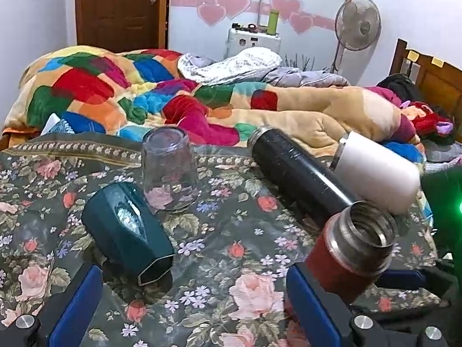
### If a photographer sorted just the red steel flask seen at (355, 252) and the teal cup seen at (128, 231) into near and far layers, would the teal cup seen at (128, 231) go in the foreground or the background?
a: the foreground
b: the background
b

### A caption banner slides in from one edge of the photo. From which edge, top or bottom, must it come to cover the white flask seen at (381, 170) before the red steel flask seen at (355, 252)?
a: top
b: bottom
a

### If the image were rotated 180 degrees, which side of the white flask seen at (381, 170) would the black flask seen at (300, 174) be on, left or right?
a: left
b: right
b

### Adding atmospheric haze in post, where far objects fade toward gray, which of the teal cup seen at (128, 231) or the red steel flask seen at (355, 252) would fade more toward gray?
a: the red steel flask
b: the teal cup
b

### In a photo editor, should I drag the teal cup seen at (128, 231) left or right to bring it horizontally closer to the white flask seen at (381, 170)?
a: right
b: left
a

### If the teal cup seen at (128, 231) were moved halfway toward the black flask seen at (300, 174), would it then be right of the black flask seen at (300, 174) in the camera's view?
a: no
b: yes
a

